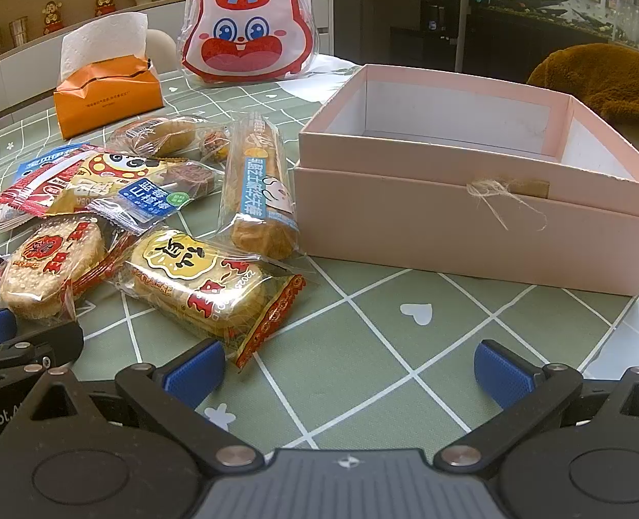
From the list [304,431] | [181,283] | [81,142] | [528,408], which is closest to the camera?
[528,408]

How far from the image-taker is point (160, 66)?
890 millimetres

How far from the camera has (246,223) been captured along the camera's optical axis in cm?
18.2

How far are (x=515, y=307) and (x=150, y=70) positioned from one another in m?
0.522

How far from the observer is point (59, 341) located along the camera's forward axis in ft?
0.468

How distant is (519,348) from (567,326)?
3.3cm

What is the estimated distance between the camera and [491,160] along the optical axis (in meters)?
0.151

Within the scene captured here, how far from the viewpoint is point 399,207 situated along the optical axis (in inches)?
7.01

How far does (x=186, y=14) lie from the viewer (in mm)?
491

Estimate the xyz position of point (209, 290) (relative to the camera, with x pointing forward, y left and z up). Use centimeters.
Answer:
(16.2, 4.8, -1.4)

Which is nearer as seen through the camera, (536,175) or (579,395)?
(579,395)

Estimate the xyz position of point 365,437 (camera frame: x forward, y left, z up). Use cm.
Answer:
(12.9, -1.6, -6.5)

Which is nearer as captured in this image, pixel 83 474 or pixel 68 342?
pixel 83 474

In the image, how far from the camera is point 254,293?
6.44 inches

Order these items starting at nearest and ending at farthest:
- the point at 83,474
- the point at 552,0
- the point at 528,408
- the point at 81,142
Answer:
1. the point at 83,474
2. the point at 528,408
3. the point at 81,142
4. the point at 552,0

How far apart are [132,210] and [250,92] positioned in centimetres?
34.7

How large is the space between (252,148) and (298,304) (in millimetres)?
121

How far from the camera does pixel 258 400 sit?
0.143 metres

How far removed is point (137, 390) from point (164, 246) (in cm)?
12.2

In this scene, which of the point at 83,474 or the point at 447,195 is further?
the point at 447,195

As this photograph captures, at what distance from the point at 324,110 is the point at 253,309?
0.381 feet

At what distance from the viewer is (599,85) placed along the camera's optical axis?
504 mm

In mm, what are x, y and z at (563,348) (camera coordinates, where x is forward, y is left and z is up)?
(148, -113, -42)
